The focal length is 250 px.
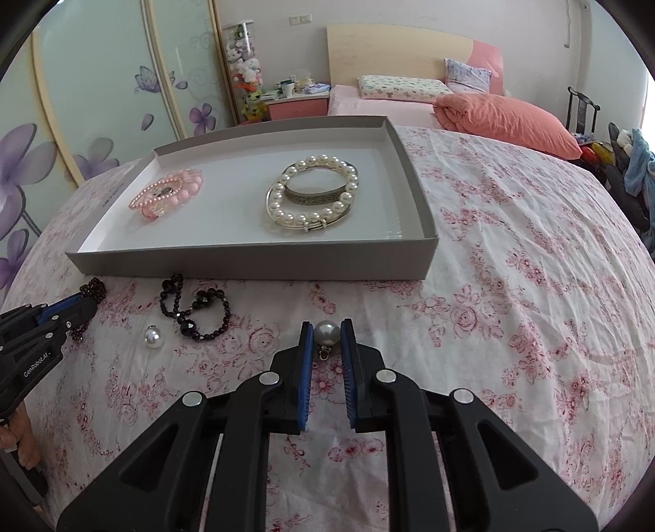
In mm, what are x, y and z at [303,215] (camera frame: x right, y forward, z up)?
(-17, 177, 36)

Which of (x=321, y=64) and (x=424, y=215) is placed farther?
(x=321, y=64)

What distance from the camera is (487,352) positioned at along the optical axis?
0.366 feet

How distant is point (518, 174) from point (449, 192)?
132mm

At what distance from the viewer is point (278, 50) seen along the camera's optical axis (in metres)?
1.460

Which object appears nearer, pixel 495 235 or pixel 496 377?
pixel 496 377

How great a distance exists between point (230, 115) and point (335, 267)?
230.4 cm

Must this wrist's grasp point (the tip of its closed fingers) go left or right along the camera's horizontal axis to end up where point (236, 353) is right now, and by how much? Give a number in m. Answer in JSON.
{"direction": "left", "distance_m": 0.050}

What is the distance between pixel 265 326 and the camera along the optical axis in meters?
0.135

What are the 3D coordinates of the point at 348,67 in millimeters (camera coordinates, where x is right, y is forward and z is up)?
(166, 1511, 1539)

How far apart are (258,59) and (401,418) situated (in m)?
2.352

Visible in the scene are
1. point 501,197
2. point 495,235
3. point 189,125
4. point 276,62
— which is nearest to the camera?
point 495,235

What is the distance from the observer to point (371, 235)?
0.171 meters

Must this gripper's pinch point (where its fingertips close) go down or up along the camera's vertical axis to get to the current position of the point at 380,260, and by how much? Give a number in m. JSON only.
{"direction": "up", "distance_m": 0.039}

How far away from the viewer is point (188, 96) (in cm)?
120.3

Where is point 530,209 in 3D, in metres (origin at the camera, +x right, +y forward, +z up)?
(0.200, 0.184, 0.055)

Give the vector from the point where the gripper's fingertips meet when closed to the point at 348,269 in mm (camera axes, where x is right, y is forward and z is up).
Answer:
(10, 9, 35)

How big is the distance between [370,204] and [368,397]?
153 millimetres

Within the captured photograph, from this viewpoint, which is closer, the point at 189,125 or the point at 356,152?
the point at 356,152

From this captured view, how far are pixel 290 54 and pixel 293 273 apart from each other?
2.192 meters

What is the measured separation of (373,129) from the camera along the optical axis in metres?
0.258

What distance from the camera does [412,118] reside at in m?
1.125

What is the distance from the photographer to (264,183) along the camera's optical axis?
0.225 meters

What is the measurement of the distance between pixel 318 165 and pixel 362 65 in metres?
1.967

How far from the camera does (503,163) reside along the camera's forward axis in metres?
0.244

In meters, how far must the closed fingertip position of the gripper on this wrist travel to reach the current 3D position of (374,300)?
0.033

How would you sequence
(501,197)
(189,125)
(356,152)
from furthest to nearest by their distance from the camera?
(189,125) > (356,152) > (501,197)
